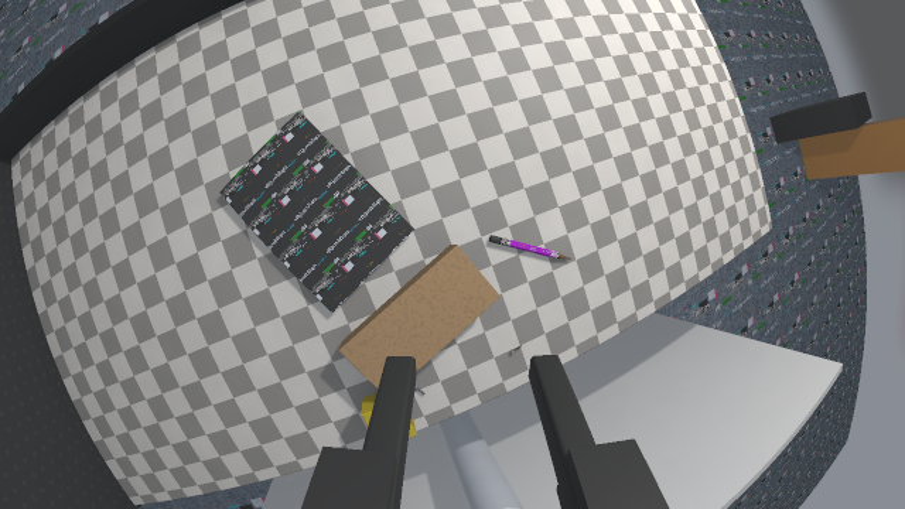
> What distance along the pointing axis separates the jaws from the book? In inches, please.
12.3 inches
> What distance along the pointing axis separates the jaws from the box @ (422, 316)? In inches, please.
10.6 inches
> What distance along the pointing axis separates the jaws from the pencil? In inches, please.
14.0 inches
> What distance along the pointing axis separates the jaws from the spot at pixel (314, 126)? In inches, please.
13.5 inches
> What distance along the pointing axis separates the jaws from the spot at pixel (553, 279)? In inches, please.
14.1 inches
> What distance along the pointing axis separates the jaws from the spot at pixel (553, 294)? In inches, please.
13.9 inches
